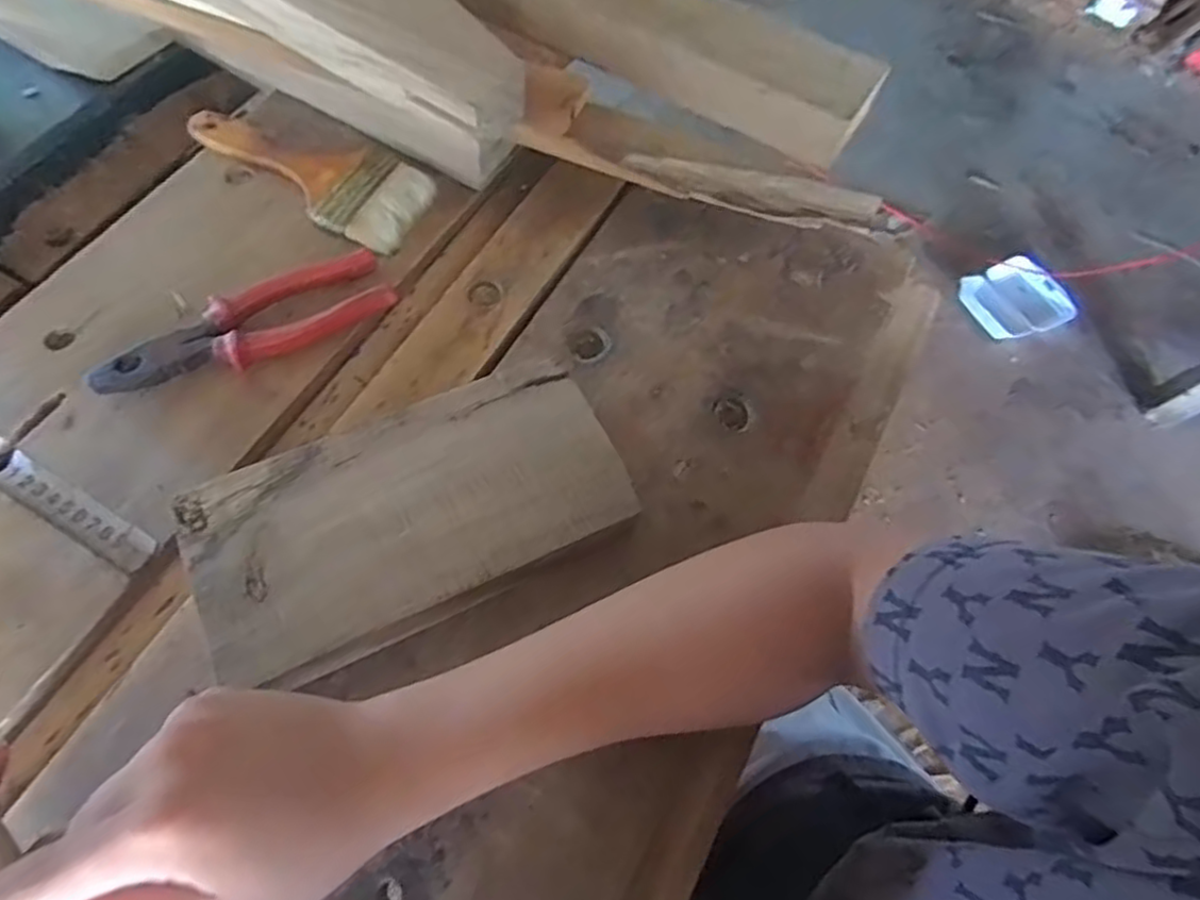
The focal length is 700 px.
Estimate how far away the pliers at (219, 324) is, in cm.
42.3
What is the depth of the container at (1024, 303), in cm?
154.3
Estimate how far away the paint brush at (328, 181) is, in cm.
49.3
